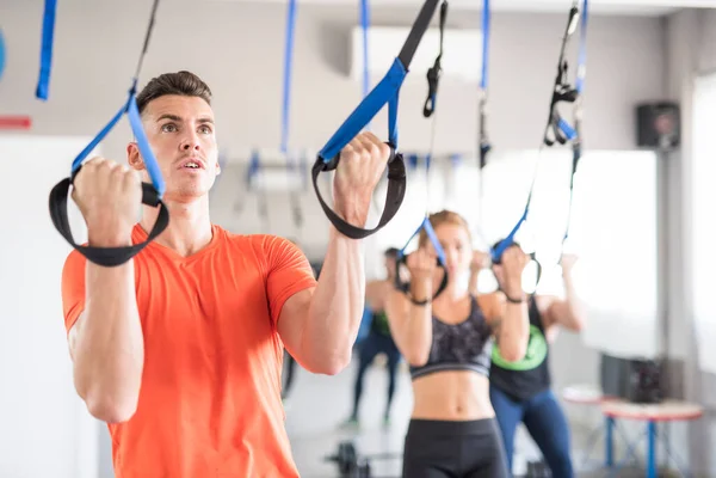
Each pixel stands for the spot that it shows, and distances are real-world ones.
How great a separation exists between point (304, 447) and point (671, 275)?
100 inches

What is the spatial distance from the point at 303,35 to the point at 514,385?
2197mm

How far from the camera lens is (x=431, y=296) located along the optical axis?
3.11 meters

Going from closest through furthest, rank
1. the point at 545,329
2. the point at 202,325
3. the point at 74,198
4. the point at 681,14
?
the point at 74,198 → the point at 202,325 → the point at 545,329 → the point at 681,14

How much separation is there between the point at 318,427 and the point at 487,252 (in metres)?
1.73

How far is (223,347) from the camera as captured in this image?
149 cm

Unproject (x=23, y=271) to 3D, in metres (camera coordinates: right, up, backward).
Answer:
(-1.64, -0.16, -4.07)

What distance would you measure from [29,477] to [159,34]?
7.74ft

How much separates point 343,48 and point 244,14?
1.87ft

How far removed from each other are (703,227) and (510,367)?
1680 mm

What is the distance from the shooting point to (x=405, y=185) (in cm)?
132

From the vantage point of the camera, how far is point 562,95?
2314mm

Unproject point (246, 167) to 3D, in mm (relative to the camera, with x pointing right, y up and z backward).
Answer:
(-643, 409, -4777)

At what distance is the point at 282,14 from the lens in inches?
179

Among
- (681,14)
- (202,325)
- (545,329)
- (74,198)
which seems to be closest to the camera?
(74,198)

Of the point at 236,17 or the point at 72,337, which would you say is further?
the point at 236,17

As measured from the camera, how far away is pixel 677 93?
4922mm

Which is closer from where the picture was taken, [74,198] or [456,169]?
[74,198]

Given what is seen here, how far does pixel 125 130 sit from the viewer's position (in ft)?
14.3

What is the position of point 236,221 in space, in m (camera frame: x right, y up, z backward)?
(-0.72, 0.10, -4.96)

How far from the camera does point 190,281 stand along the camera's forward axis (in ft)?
5.04

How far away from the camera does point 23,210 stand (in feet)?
13.4
